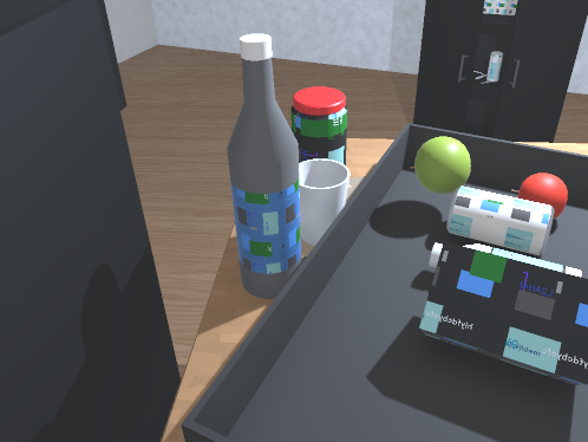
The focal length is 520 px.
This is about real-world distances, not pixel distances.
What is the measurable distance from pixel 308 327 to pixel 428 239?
0.745 feet

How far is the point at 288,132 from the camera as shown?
53.1cm

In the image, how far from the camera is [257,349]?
0.50 meters

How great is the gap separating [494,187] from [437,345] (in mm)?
350

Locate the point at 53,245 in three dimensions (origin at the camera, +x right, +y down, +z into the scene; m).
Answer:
(-0.365, 0.036, 0.794)

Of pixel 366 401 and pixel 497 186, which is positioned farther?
pixel 497 186

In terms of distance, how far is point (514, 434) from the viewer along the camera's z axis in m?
0.48

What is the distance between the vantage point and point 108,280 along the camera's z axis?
3.229 ft

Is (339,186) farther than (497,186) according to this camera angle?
No

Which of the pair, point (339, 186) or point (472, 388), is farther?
point (339, 186)

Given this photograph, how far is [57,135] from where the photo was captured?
0.79 metres

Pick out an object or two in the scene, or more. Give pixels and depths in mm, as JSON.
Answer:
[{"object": "bottle", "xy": [263, 179], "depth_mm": 529}, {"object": "cup", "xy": [320, 200], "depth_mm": 651}, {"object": "box", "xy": [516, 312], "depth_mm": 492}, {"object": "jar", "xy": [320, 123], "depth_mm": 744}]

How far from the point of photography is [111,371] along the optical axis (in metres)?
1.02

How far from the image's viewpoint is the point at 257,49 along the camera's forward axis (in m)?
0.47

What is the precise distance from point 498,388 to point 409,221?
0.28m

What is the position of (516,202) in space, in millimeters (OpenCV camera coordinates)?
(284, -24, 658)

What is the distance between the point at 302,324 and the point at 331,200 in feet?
0.52

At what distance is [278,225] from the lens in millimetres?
567
